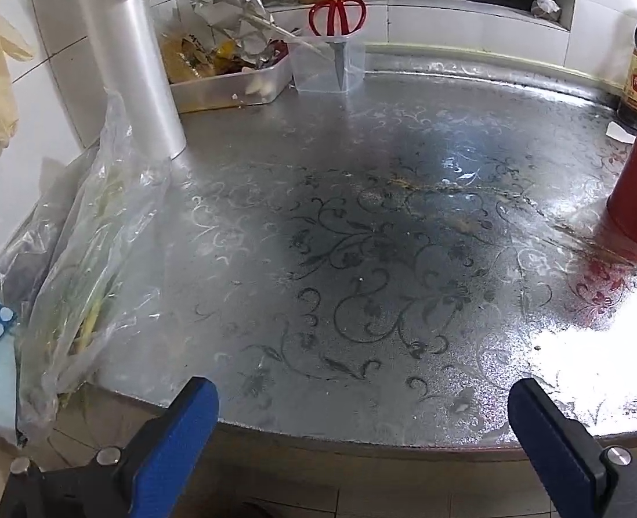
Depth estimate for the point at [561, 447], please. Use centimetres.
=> 6.3 cm
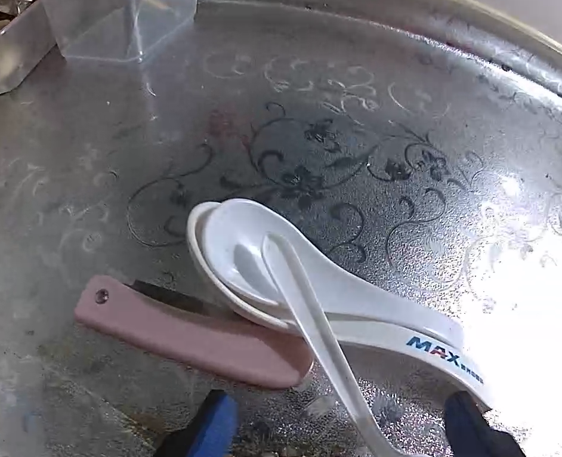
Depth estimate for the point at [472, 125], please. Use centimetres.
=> 22.5 cm
